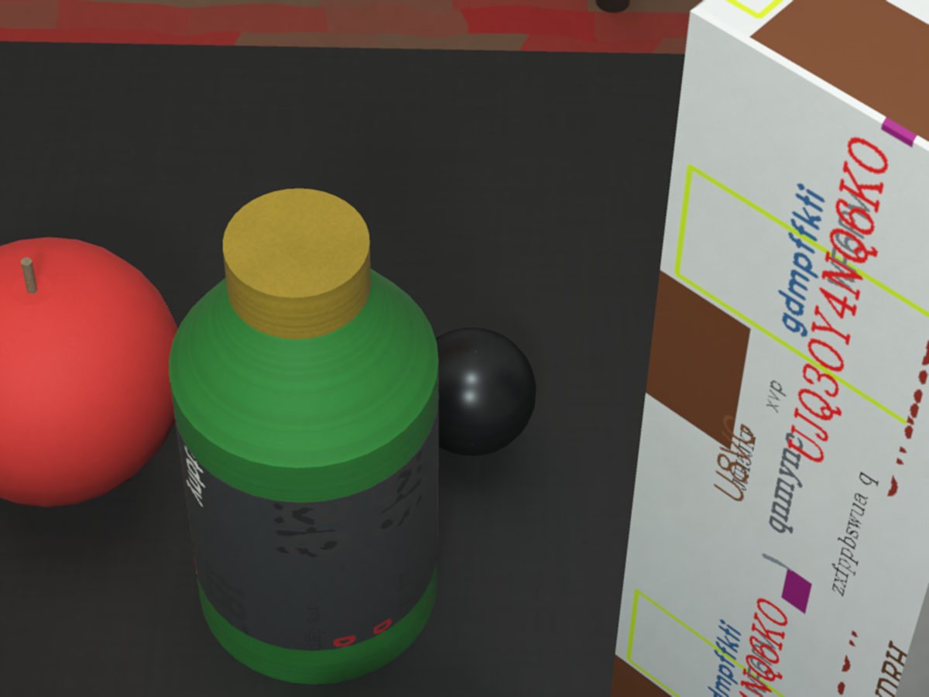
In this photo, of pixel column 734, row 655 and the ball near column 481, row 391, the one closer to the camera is pixel column 734, row 655.
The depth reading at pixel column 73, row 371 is 0.542 m.
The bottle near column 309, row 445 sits 0.484 m from the camera.
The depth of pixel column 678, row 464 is 0.465 m.
